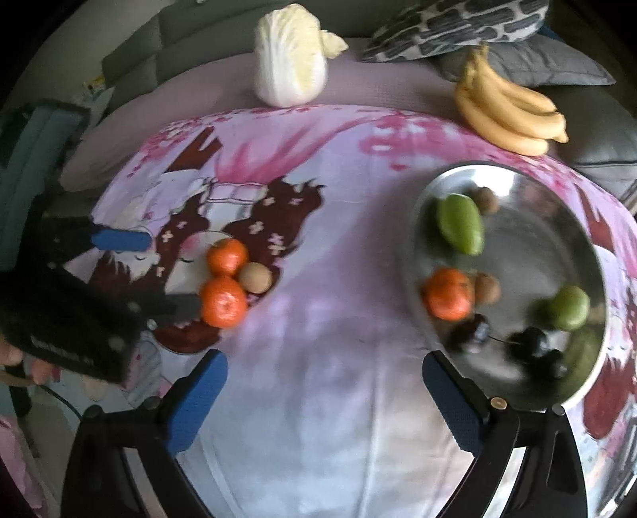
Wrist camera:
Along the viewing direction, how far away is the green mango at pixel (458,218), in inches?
6.7 inches

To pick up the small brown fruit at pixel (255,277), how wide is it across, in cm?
2.8 centimeters

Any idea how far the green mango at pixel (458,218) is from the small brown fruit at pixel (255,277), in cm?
17.1 centimeters

